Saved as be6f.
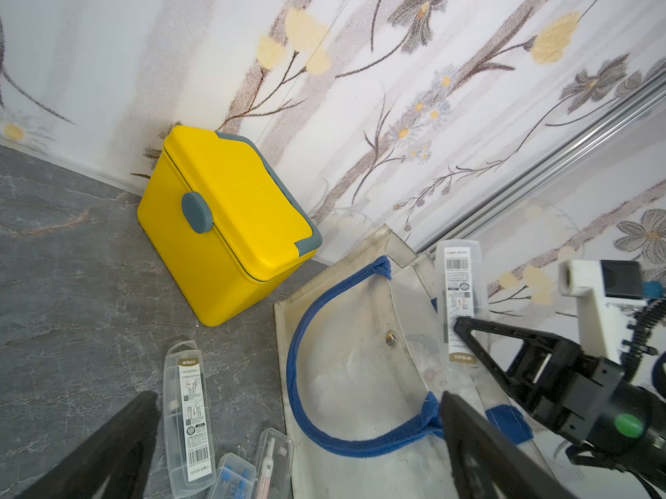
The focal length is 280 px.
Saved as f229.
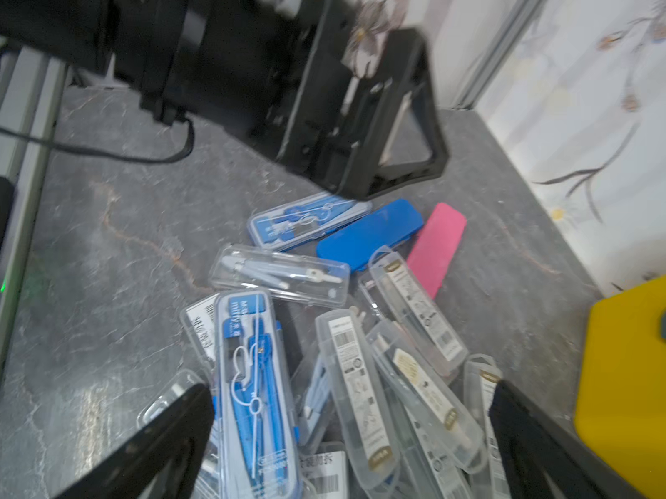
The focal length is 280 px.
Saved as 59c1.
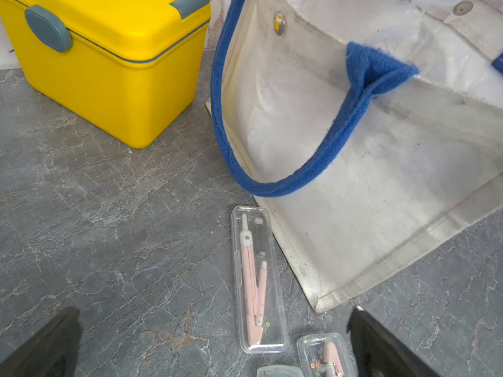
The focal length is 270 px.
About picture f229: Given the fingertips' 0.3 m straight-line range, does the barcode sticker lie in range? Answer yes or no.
Yes
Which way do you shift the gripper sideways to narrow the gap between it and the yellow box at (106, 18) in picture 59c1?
Left
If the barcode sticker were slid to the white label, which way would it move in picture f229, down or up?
Up
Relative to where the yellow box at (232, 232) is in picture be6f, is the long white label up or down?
Down
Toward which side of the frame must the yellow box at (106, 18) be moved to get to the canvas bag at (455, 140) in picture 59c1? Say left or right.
Right
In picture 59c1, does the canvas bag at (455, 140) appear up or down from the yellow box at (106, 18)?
Down
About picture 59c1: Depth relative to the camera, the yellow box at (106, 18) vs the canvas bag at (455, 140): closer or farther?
Farther
